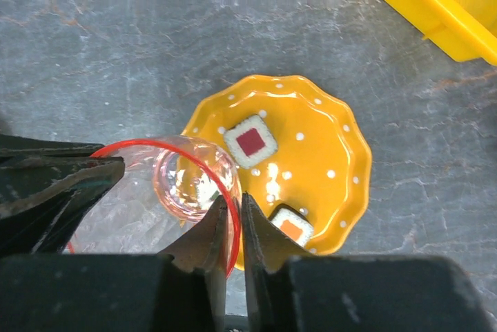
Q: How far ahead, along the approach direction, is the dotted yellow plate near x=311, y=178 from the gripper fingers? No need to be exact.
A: approx. 0.10 m
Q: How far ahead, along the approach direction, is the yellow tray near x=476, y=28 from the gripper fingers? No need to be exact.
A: approx. 0.16 m
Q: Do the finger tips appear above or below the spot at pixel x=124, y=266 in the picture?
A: above
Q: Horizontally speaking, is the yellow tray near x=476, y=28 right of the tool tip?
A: yes
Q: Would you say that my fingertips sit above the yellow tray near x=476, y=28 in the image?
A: no
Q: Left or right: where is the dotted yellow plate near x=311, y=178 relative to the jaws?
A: right
